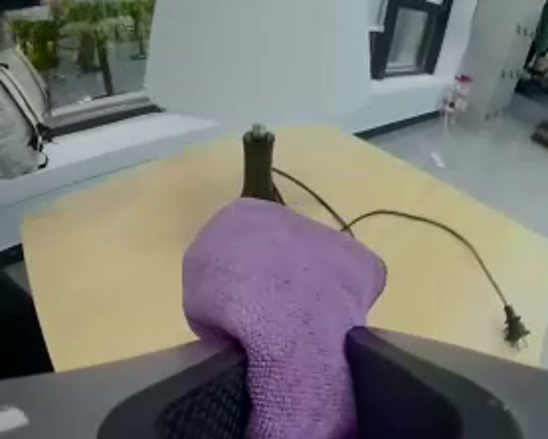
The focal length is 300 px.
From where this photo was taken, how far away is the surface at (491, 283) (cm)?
Somewhere near 32.6 centimeters.
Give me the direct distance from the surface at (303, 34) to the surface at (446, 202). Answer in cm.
Approximately 39.7 centimeters.
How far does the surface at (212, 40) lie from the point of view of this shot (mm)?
Approximately 170 millimeters.
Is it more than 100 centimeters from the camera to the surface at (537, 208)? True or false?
true
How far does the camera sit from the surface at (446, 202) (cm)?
Approximately 44.5 centimeters.
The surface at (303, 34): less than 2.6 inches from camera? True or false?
false
